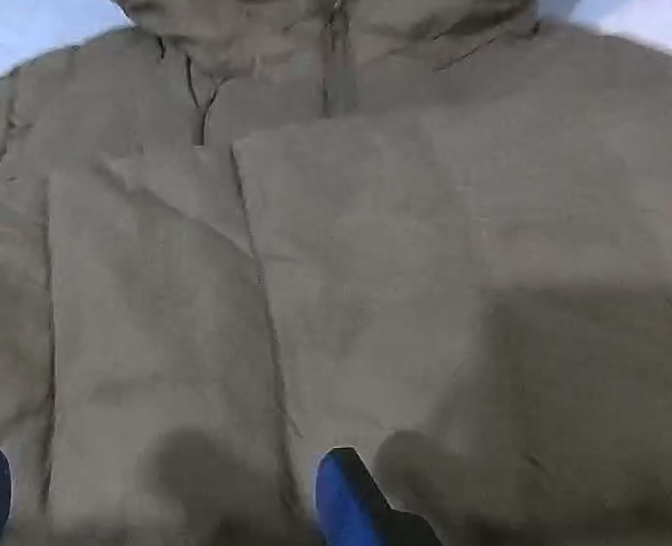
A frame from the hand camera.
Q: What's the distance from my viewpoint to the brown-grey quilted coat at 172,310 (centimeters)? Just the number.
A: 19.6
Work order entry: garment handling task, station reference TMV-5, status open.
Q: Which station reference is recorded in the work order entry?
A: The recorded station reference is TMV-5.
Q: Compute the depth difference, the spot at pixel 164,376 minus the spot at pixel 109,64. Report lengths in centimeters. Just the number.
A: -10.0
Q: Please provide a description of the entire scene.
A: A brown-grey garment resembling a jacket or coat fills most of the view, with folds and creases across its fabric and its collar or hood area at the top. Blue and black gripper tips are visible at the bottom edge, and dark shadows fall on the lower part of the fabric. Small areas of a pale bluish background appear in the upper corners.
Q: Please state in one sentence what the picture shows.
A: The picture shows a close view of a creased brown-grey jacket or coat, with the blue and black tips of a gripper at the bottom edge.
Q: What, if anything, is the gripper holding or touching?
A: The gripper does not appear to be holding anything, although it cannot be determined whether its tips are touching the garment beneath them.
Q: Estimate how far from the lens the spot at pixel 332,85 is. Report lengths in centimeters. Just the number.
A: 26.2
